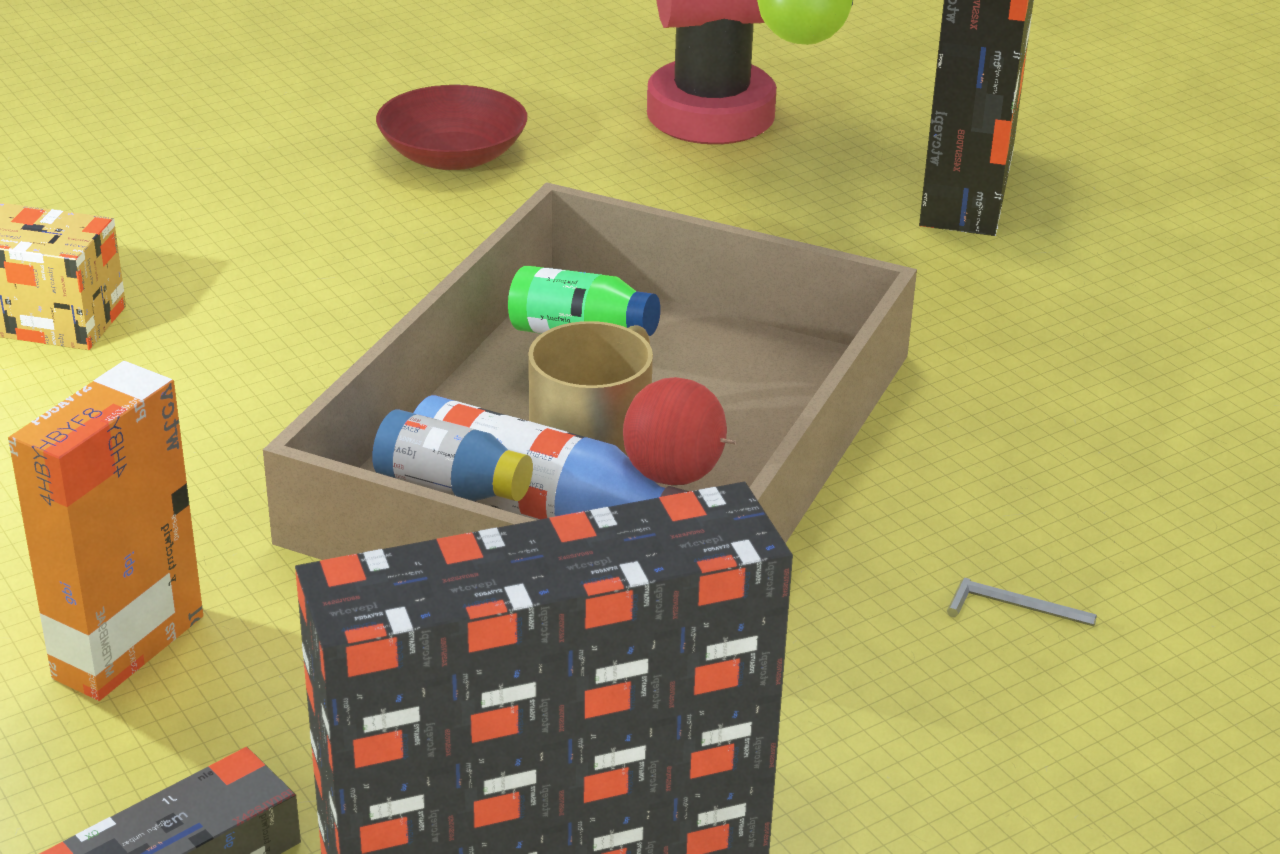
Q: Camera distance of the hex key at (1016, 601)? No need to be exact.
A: About 132 centimeters.
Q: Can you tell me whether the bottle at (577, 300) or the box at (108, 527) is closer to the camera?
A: The box.
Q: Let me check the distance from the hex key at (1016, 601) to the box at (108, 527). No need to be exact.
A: About 56 centimeters.
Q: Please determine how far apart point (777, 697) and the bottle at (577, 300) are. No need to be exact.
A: About 57 centimeters.
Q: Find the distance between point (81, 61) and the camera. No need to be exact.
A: About 195 centimeters.
